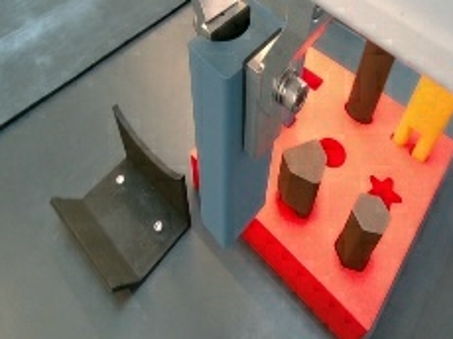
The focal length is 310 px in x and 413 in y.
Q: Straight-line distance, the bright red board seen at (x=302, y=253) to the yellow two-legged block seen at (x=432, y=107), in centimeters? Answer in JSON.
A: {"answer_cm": 18.0}
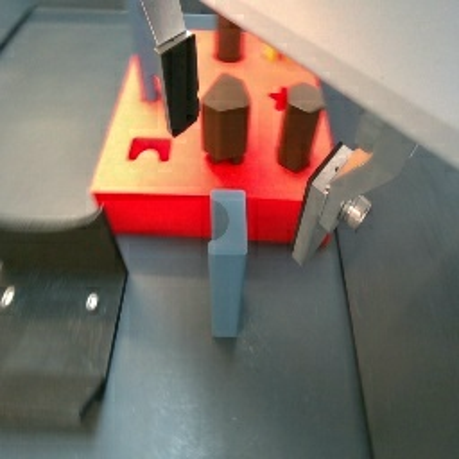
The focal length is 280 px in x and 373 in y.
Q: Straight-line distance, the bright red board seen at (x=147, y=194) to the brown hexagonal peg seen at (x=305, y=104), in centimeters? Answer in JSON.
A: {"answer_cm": 14.8}
